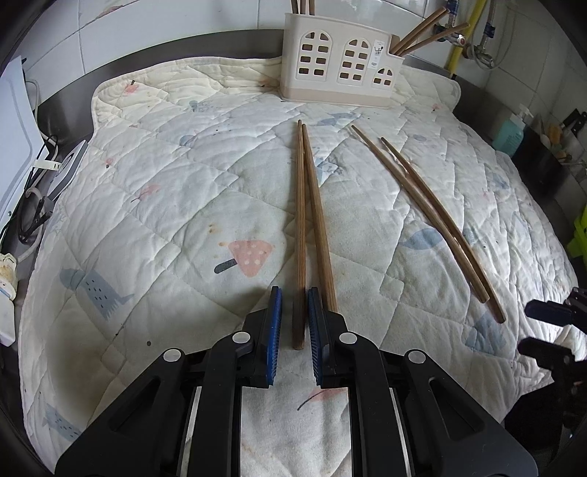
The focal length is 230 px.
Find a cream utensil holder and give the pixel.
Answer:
(339, 64)

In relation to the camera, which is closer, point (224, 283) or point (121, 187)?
point (224, 283)

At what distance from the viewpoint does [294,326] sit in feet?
0.377

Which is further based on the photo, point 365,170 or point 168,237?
point 365,170

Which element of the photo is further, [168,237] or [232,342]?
[168,237]

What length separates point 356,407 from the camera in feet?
0.162

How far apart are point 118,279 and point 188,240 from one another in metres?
0.059

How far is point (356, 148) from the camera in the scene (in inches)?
8.89

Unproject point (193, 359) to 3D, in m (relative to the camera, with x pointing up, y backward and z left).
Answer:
(-0.046, -0.070, 0.038)

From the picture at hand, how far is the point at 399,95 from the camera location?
0.366m

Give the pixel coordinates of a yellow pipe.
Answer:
[453,60]

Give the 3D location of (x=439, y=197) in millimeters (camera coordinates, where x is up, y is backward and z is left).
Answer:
(40, -194, -145)

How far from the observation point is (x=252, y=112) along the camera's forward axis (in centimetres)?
26.0

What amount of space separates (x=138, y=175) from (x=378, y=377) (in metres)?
0.237

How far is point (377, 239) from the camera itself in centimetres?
15.6

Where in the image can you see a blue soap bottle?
[510, 132]

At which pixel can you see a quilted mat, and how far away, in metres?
[165, 206], 0.155 metres

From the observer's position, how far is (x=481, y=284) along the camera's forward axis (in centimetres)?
13.3

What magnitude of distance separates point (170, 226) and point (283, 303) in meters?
0.097

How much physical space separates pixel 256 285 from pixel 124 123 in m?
0.344

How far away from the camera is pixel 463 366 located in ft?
0.332
